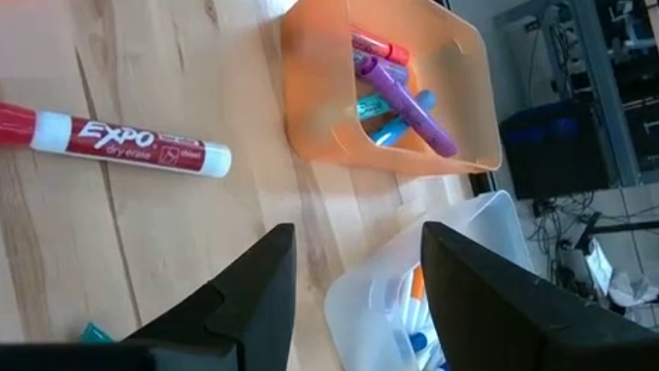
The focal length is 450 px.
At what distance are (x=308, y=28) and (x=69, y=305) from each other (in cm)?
20.5

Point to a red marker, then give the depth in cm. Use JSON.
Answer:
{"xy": [87, 137], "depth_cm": 19.3}

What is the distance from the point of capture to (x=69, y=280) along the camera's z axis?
19.5cm

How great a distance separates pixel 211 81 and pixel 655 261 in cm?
421.4

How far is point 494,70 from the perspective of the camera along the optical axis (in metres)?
2.628

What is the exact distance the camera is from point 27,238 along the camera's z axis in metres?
0.186

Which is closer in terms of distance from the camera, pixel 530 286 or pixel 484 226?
pixel 530 286

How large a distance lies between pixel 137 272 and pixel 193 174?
0.056m

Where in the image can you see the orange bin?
[391, 67]

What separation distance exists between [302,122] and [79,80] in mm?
129

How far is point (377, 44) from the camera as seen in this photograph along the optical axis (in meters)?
0.363

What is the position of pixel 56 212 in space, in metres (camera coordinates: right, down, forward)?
(-0.118, 0.011, 0.195)

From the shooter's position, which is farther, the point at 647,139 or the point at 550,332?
the point at 647,139

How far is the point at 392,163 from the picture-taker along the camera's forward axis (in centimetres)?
32.0

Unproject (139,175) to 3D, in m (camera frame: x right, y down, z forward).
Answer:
(-0.095, -0.005, 0.225)

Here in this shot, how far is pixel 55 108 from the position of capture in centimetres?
20.1

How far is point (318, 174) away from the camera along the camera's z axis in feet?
1.038

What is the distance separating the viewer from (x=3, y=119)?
17.3 centimetres

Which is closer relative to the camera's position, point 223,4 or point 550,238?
point 223,4
